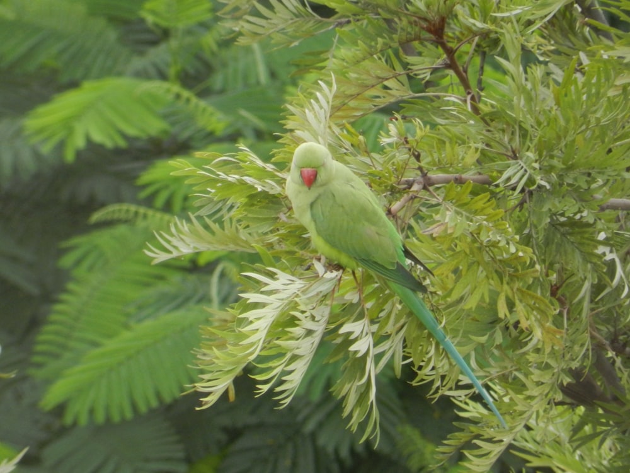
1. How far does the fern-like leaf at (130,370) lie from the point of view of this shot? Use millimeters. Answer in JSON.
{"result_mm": 1481}
